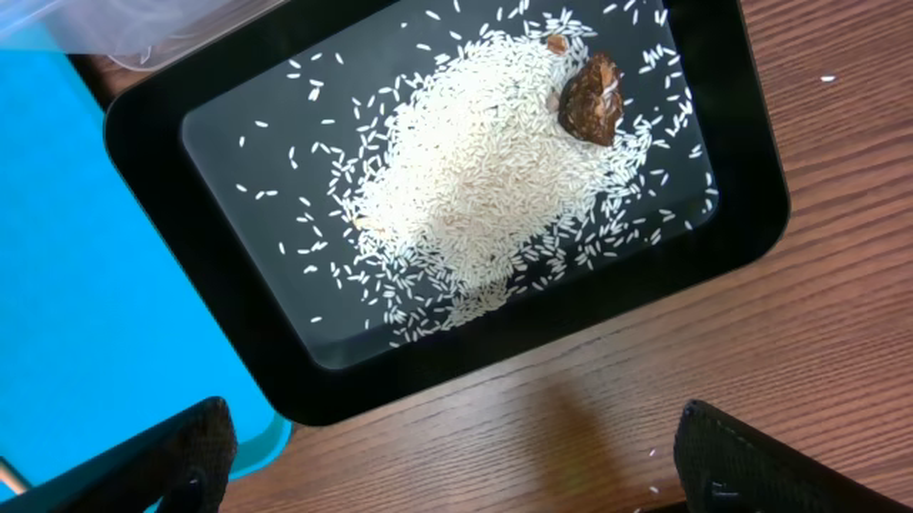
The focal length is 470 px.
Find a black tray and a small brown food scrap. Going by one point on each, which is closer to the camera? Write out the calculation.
Black tray: pixel (318, 394), depth ≈ 26.6 cm
Small brown food scrap: pixel (591, 94), depth ≈ 20.1 cm
Compare the depths: 20.1 < 26.6
Answer: small brown food scrap
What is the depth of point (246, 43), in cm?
20.0
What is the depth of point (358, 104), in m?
0.233
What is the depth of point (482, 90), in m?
0.228
